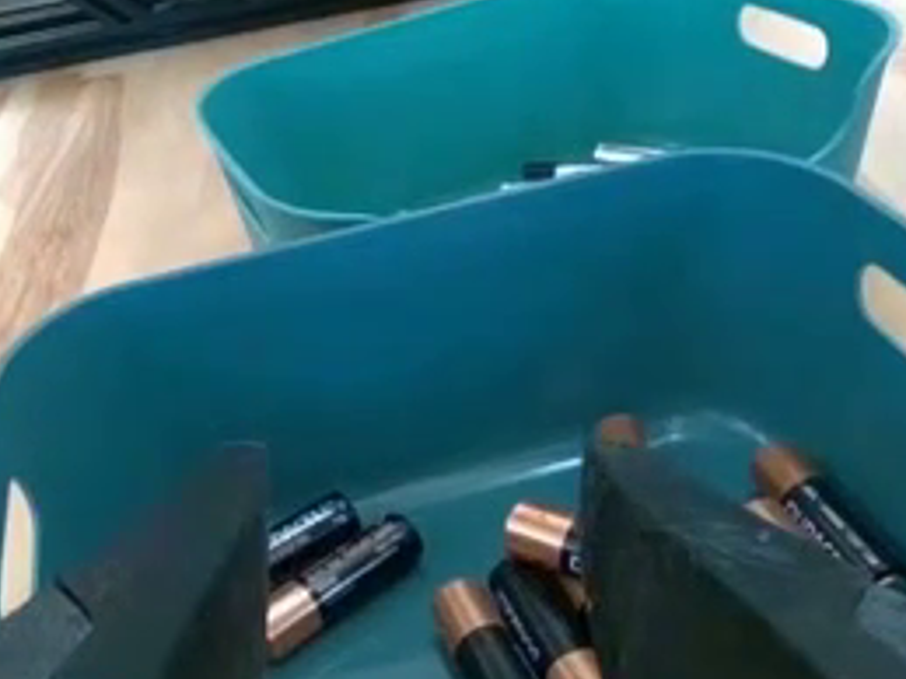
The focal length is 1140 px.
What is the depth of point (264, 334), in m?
0.296
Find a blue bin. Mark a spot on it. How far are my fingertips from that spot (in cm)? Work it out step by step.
Where the fingertips would meet: at (419, 502), depth ~ 10.9 cm
Blue bin: at (648, 50), depth ~ 41.9 cm
Forward = object depth - fingertip depth = 41.9 - 10.9 = 31.0 cm
Right of the fingertips ~ 11.5 cm
Down from the fingertips ~ -11.4 cm
Distance = sqrt(forward**2 + right**2 + down**2) = sqrt(31.0**2 + 11.5**2 + (-11.4)**2) = 35.0 cm
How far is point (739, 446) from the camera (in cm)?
29.8
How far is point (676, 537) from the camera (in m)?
0.082
